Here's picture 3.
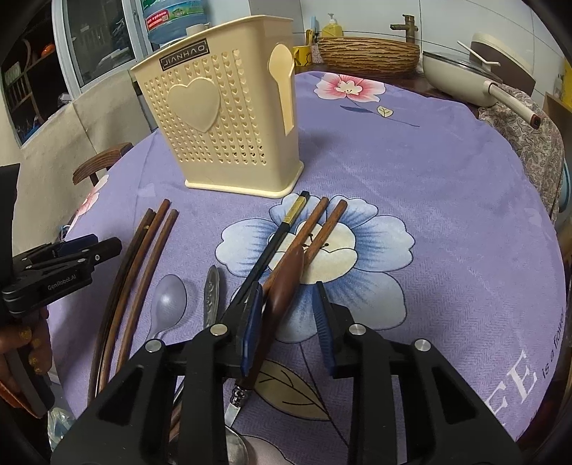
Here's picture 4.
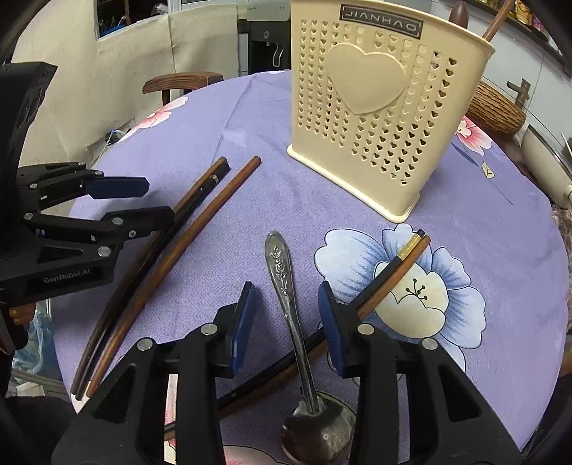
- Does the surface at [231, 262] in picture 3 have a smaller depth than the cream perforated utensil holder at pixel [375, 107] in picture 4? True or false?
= False.
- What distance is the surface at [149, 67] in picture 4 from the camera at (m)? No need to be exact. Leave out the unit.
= 0.58
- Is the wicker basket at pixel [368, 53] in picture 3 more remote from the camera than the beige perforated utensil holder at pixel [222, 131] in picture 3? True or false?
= True.
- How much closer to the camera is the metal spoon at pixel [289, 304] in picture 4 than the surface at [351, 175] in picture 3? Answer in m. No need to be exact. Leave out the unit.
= 0.09
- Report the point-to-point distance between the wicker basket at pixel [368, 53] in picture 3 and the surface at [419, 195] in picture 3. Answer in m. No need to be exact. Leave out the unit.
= 0.60
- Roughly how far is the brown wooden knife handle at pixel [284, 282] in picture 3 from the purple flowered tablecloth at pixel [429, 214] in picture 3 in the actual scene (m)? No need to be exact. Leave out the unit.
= 0.13
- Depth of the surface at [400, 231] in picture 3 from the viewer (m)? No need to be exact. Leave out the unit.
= 0.15
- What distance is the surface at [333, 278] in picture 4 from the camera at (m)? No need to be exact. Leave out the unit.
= 0.14
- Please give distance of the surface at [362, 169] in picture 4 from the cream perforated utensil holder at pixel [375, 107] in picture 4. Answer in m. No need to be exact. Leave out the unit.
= 0.05
